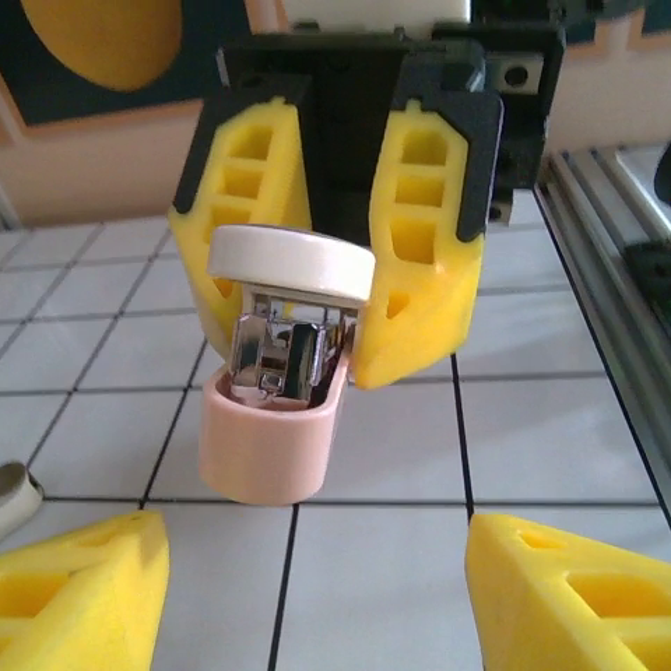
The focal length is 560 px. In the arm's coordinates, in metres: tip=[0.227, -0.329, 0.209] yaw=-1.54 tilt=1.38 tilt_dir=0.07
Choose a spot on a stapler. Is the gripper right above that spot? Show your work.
Stapler: at (290, 266)
Spot straight below the gripper: (316, 540)
Error right in the picture ~ 0.004 m
Error up in the picture ~ 0.018 m
Picture right, in the arm's axes = (cos(yaw), sin(yaw)) = (cos(-1.54), sin(-1.54)) = (0.031, -1.000)
Picture up, in the arm's axes = (-sin(yaw), cos(yaw)) = (1.000, 0.031)
Move = error right * picture right + error up * picture up = 0.004 * (0.031, -1.000) + 0.018 * (1.000, 0.031) = (0.018, -0.003) m
Target = tip + move = (0.227, -0.329) + (0.018, -0.003) = (0.245, -0.332) m
Distance to move = sqrt(0.018**2 + (-0.003)**2) = 0.018 m
Lined up (within 0.02 m)? 0.018 < 0.02, so yes
